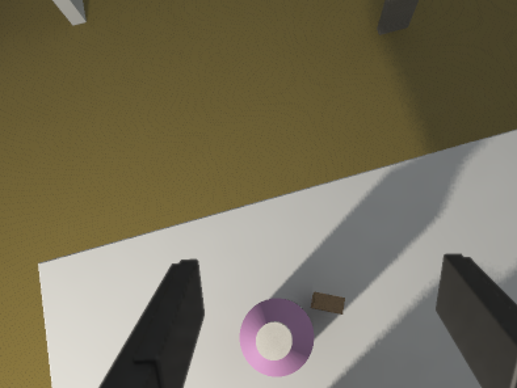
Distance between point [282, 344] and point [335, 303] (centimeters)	10.4
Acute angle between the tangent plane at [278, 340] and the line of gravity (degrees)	90
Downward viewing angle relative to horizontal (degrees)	73
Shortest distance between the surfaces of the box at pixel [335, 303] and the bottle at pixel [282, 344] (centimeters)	0.8
